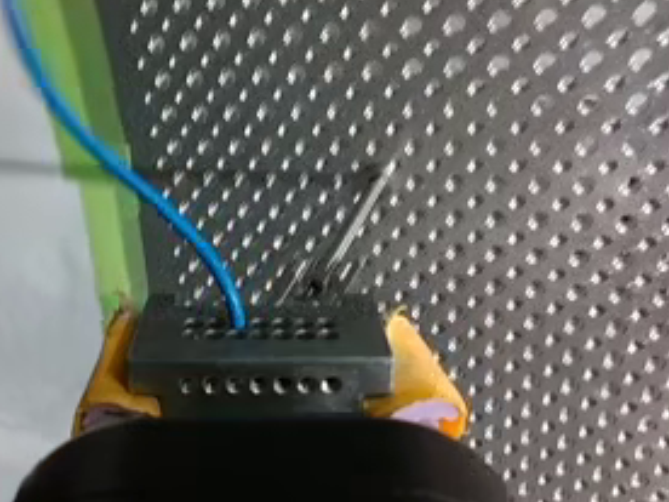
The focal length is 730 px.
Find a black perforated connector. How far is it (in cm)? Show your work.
Location: (260, 352)
Edges: (129, 357), (391, 357)
Apparent span = 391 - 129 = 262 px
Actual span ≈ 4.0 cm
Distance from the camera = focal length * actual span / apparent span = 730 * 4.0 / 262 = 11.1 cm
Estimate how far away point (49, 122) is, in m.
0.456
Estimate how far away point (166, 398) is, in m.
0.113
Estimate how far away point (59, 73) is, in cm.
43.6
